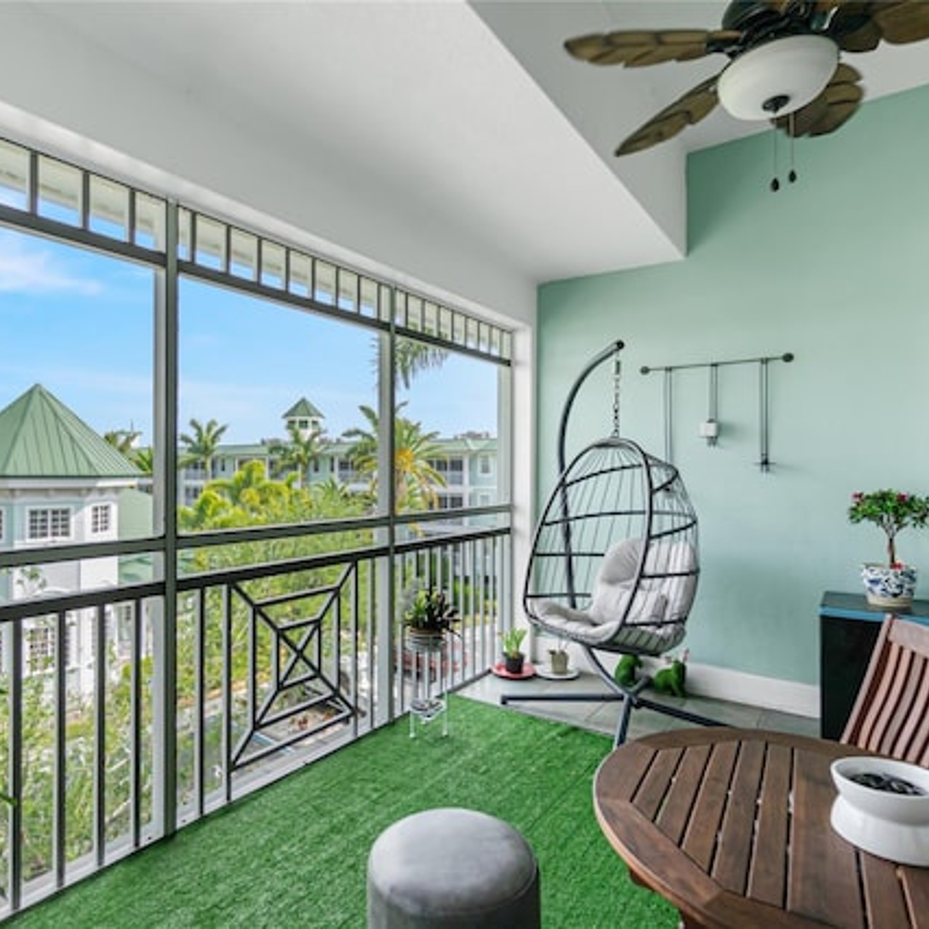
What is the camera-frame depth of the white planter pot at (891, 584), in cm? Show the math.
Edge pixels: (862, 583), (916, 583)
Real size across the line of sight ≈ 24.9 cm
Size in the image = 916 - 862 = 54 px
Focal length ≈ 630 px
Distance from the camera = focal length × real size / size in the image = 630 × 24.9 / 54 = 290.5 cm
